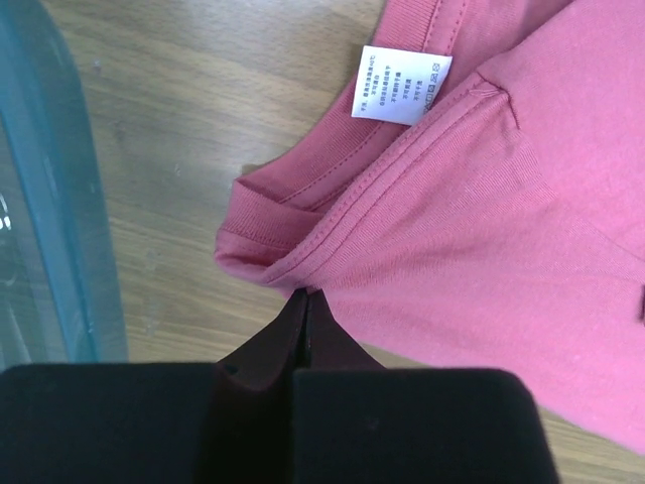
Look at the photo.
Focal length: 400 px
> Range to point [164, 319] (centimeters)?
20.5 cm
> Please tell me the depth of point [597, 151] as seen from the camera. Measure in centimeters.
15.5 cm
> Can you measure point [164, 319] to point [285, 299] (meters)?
0.065 m
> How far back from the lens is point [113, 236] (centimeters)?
18.3 cm
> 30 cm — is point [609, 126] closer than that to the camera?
Yes
